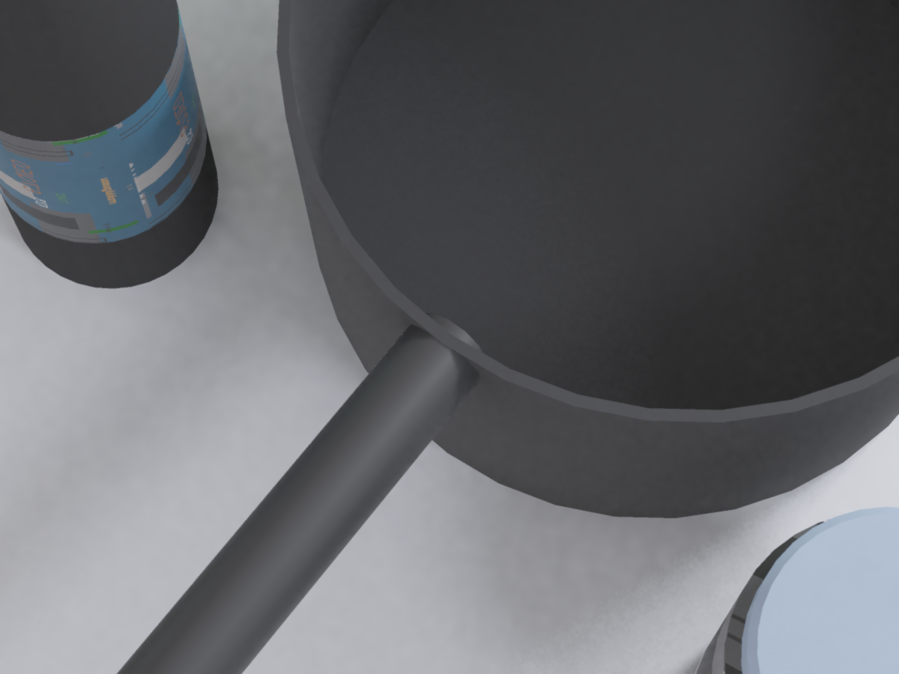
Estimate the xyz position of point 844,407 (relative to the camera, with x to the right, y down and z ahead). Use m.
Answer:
(0.095, 0.017, 0.596)

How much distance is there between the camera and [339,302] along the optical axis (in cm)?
67.3

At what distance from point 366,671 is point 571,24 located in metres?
0.20

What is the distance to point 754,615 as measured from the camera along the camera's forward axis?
547mm

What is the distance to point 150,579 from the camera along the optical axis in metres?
0.68

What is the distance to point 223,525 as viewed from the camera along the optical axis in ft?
2.26

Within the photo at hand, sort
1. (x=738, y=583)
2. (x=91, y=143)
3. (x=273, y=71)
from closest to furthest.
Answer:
(x=91, y=143) → (x=738, y=583) → (x=273, y=71)

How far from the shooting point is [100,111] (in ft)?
1.93

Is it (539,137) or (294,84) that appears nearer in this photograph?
(294,84)

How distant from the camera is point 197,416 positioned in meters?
0.70

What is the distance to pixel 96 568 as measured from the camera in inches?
26.98

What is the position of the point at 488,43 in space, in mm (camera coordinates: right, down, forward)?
(11, -86, 727)

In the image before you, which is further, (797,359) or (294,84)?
(797,359)

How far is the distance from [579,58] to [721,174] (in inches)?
2.14

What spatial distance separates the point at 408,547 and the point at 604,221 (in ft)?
0.36

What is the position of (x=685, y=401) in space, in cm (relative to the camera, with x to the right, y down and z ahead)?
(6.6, 1.8, 69.6)

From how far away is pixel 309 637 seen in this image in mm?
680

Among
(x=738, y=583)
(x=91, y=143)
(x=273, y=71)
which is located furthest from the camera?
(x=273, y=71)

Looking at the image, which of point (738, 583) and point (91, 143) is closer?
point (91, 143)

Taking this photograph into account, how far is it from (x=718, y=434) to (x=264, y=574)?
116mm

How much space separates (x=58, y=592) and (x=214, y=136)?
14.1 centimetres

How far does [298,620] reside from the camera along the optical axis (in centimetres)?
68.1

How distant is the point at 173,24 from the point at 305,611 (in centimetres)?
17.5
